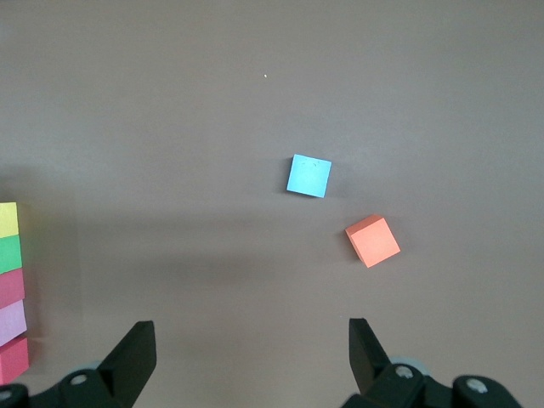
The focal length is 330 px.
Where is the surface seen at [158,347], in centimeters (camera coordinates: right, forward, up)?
(-21.8, 61.7, -26.8)

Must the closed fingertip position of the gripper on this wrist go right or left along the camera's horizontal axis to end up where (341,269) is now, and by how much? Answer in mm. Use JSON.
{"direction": "right", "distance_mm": 133}

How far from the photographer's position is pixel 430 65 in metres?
0.566

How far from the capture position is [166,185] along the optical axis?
59.2 centimetres

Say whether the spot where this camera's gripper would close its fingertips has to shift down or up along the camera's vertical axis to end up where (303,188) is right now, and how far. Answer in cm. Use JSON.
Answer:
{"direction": "up", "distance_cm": 8.7}

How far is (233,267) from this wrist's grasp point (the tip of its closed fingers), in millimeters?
446

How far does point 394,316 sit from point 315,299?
0.490 ft

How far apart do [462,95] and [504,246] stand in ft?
0.916

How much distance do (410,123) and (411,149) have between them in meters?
0.044

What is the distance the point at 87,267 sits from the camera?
23.87 inches

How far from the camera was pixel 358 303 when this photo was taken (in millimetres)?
602

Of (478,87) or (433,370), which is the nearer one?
(478,87)

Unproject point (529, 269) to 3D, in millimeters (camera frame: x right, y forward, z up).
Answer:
(463, 589, -115)

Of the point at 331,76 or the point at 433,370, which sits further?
the point at 433,370

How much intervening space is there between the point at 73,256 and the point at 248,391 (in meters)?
0.415

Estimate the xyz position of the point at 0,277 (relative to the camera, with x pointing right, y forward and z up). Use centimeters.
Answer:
(-47.5, 56.6, -12.5)

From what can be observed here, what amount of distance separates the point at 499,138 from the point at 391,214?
23.0cm

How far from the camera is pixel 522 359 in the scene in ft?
1.978

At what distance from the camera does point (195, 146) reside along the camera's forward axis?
1.922 ft

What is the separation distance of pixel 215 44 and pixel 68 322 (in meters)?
0.580

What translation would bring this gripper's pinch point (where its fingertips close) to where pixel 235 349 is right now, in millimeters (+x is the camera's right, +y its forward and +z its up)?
(-61, 450, -211)

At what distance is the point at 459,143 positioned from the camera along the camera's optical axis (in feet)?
1.887

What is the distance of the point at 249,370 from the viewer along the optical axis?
617 mm

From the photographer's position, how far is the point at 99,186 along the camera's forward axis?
594 mm
